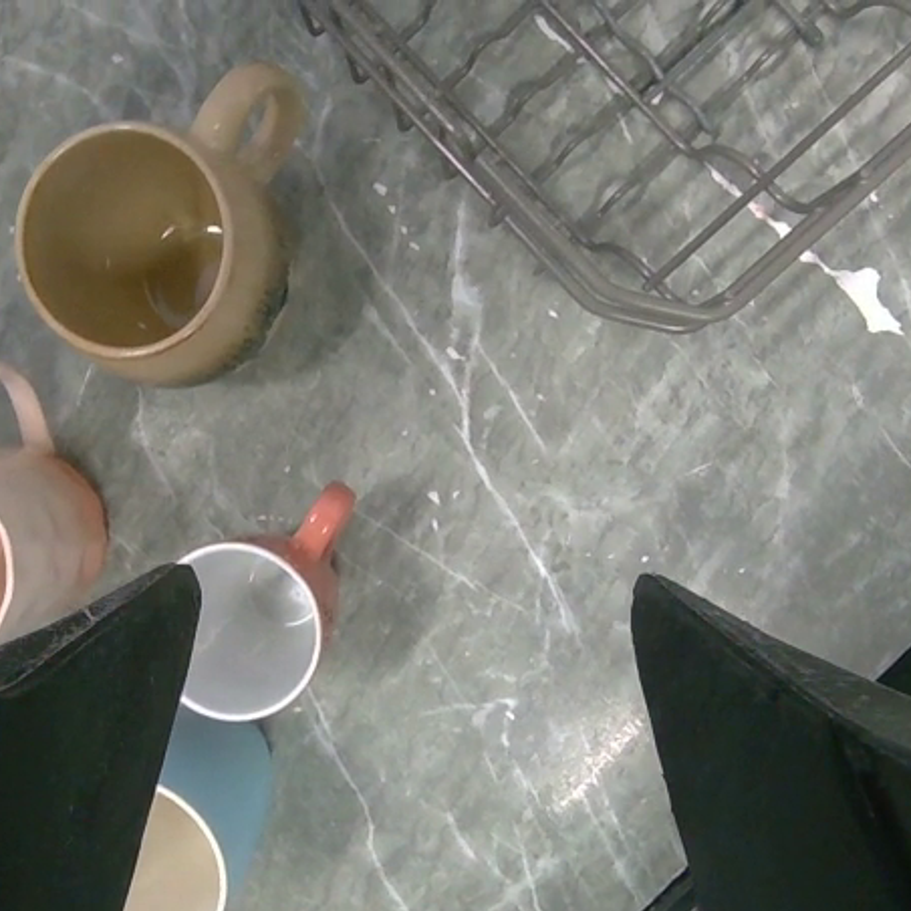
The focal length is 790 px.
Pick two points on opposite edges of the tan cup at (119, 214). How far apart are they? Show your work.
Physical span: about 9.5 cm
Edges: (21, 204), (279, 231)
Span in the image = sqrt((279 - 21)^2 + (231 - 204)^2) = 259 px
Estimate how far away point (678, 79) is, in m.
0.34
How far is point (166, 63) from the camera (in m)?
0.37
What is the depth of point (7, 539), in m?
0.30
